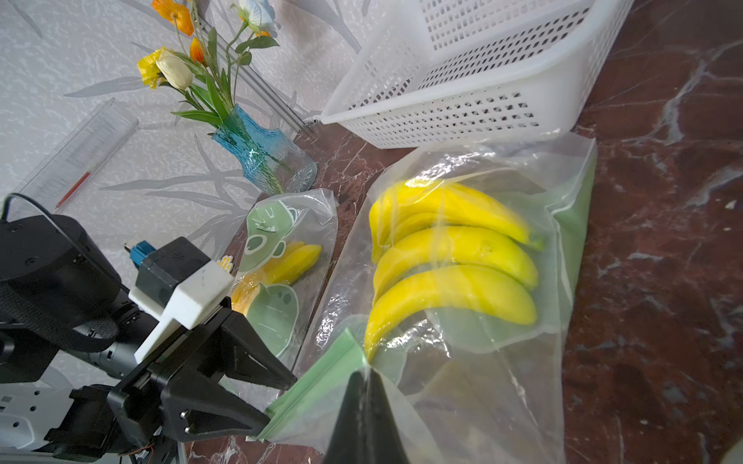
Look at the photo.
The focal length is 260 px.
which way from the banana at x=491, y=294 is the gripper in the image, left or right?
Left.
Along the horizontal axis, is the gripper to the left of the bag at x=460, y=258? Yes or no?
Yes.
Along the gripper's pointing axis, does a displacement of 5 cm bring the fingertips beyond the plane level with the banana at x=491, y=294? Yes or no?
No.
